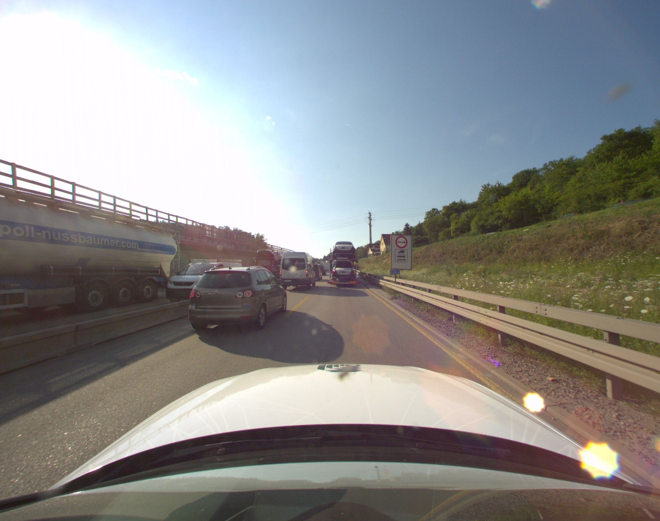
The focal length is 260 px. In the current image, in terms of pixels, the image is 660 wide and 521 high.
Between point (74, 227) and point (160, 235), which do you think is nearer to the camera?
point (74, 227)

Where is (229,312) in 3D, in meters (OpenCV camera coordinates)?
(-2.13, 1.10, 5.65)

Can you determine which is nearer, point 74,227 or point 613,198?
point 74,227

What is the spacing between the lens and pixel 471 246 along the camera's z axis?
34502 millimetres

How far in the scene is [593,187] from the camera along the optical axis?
44.7 metres

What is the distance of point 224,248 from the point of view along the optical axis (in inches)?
1410

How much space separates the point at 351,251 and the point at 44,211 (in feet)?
53.1

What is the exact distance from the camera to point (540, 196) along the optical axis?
176ft

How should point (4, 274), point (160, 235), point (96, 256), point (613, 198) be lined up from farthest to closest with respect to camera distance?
point (613, 198) → point (160, 235) → point (96, 256) → point (4, 274)

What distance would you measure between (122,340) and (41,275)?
543 centimetres

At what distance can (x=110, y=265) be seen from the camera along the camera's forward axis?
10.7 meters

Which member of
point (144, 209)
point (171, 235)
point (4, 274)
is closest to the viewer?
point (4, 274)

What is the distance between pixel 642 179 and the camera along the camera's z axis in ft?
127

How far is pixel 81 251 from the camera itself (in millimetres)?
9281

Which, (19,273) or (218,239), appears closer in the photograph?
(19,273)

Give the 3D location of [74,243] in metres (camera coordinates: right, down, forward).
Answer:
(-8.48, -0.54, 8.96)

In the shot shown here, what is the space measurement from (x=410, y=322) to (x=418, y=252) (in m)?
51.5

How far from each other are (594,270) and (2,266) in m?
28.0

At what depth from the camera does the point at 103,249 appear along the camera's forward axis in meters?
10.0

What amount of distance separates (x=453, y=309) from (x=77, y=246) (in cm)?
1193

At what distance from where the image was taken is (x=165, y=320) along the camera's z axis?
754 centimetres

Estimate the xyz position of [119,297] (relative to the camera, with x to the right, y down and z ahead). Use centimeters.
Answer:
(-849, 150, 1084)

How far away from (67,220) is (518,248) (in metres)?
33.5
